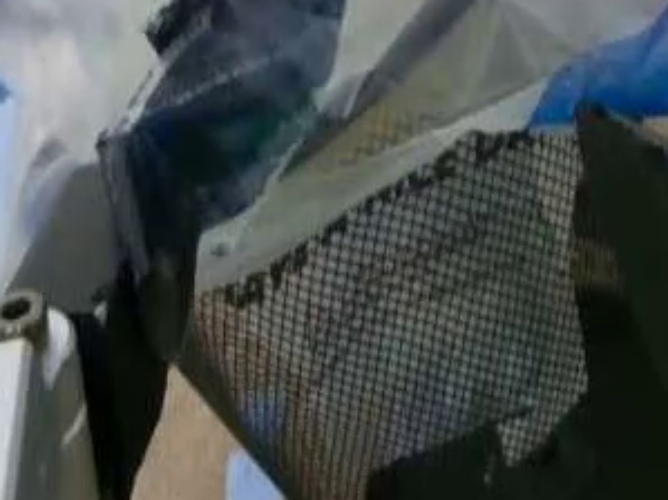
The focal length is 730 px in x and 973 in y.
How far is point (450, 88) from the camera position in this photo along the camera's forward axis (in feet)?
0.56

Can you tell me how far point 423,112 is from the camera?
173mm

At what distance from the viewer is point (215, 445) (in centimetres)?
57.3

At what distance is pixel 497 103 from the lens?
0.17 metres

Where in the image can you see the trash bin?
[470, 344]
